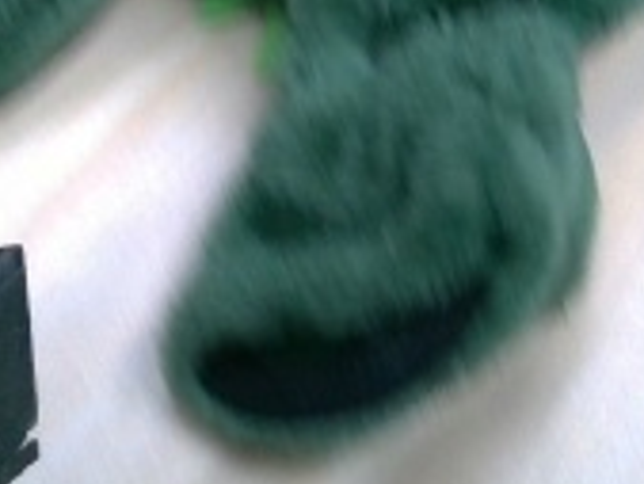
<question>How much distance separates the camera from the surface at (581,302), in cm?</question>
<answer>15.9</answer>
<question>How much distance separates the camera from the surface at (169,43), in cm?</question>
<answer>18.6</answer>
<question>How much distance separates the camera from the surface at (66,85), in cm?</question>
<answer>17.8</answer>
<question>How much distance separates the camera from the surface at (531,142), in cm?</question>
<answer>14.0</answer>
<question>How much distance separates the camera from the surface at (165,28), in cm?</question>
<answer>18.9</answer>
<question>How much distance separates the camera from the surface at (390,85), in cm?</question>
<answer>14.6</answer>
